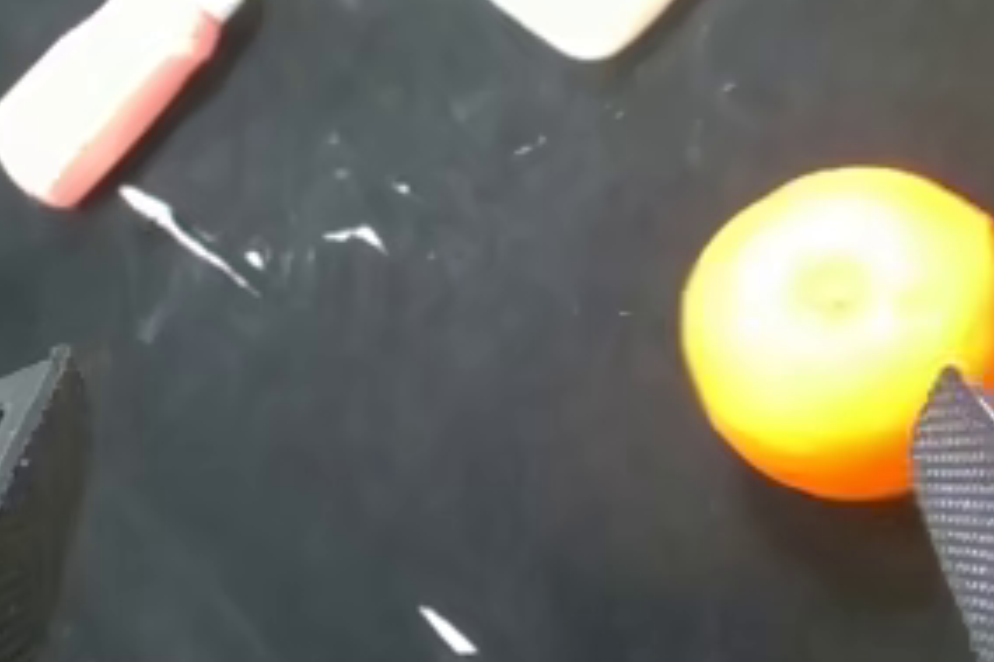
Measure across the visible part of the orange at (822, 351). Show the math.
True size ≈ 7.2 cm
Edges: (725, 437), (983, 210)
Size in pixels = √((983 − 725)² + (437 − 210)²) = 344 px
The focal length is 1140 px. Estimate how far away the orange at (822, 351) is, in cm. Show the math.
Distance from the camera = focal length × true size / size in pixels = 1140 × 7.2 / 344 = 23.9 cm
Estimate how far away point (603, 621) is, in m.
0.301
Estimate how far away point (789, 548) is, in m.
0.283
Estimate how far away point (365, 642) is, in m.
0.333
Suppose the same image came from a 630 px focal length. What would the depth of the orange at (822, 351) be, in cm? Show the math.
Distance from the camera = focal length × true size / size in pixels = 630 × 7.2 / 344 = 13.2 cm
